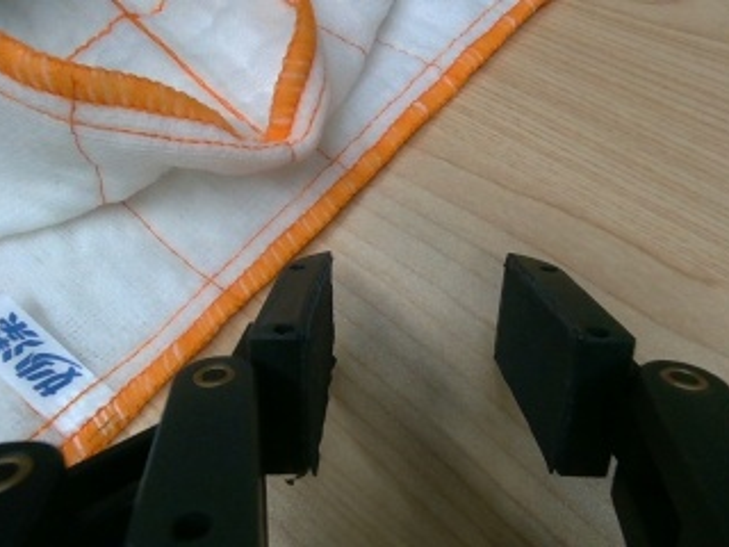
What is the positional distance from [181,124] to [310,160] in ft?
0.12

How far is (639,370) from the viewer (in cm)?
6.8

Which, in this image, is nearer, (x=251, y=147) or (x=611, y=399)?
(x=611, y=399)

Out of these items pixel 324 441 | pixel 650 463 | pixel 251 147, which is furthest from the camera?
pixel 251 147

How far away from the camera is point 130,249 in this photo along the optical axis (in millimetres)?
131

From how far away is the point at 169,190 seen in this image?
0.455 feet

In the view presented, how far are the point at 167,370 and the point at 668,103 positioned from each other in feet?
0.50

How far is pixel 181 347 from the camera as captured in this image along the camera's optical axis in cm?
11.8

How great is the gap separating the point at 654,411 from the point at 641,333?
5.8 centimetres

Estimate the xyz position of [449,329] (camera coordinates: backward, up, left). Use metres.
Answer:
(-0.116, -0.013, -0.020)

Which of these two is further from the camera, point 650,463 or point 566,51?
point 566,51

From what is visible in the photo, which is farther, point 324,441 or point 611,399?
point 324,441

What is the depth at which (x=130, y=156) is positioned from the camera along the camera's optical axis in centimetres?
12.1

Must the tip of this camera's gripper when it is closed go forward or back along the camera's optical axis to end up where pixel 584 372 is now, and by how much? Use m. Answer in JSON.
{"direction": "back", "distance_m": 0.043}

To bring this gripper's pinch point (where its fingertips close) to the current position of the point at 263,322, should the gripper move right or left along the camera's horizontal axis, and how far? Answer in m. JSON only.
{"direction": "left", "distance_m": 0.025}

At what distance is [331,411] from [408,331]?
0.083ft

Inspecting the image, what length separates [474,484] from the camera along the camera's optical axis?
0.330 feet

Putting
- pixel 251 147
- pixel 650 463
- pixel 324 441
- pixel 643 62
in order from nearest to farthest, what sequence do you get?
pixel 650 463
pixel 324 441
pixel 251 147
pixel 643 62

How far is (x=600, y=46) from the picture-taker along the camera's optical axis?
0.502ft

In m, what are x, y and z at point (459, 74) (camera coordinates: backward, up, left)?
(-0.151, 0.061, -0.029)

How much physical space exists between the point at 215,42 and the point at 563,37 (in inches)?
4.46

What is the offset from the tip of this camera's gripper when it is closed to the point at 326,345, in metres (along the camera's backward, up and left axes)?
(0.014, -0.006, 0.017)

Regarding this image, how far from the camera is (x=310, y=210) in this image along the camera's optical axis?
0.13 metres

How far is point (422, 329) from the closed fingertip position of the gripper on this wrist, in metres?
0.007

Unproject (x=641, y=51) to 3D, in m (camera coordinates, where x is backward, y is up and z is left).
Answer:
(-0.151, 0.068, -0.085)

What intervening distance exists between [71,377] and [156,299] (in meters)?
0.03

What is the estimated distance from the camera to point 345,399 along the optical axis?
0.11 meters
